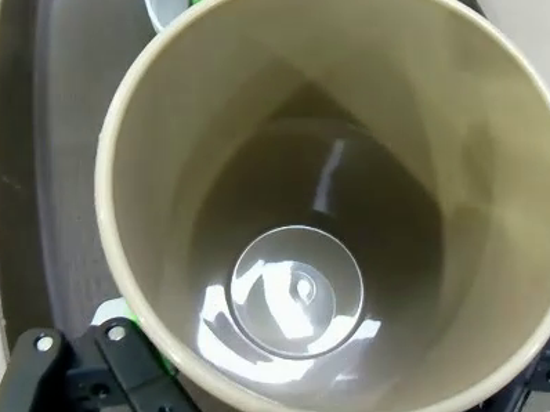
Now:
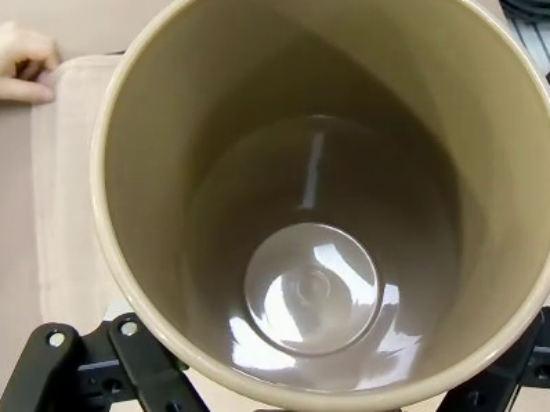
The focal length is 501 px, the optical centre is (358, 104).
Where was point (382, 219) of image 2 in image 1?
moved
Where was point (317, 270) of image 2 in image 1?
moved
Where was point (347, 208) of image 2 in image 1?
moved
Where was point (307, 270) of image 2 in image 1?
moved
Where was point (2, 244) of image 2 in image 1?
out of view
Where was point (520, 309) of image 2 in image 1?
on the gripper
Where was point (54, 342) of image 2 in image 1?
on the gripper
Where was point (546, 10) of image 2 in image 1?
out of view
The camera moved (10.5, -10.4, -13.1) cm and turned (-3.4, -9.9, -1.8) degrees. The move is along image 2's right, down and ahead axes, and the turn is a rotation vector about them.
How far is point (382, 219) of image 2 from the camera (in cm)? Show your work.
Match in image 1: it moved, so can't triangulate
Depth by eye ≈ 15.7 cm
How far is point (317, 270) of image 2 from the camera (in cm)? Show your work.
Match in image 1: it moved, so can't triangulate
Depth by eye ≈ 15.8 cm
